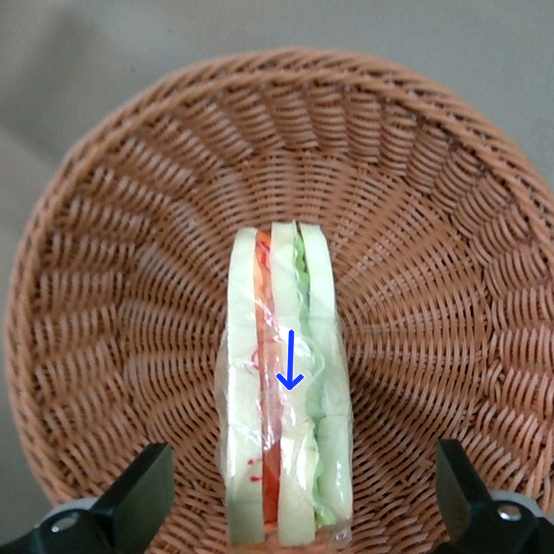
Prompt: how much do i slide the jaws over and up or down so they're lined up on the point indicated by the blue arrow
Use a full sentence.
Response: Centering the claw on the point indicated by the blue arrow means moving it 6 mm to the left and 8 mm up.

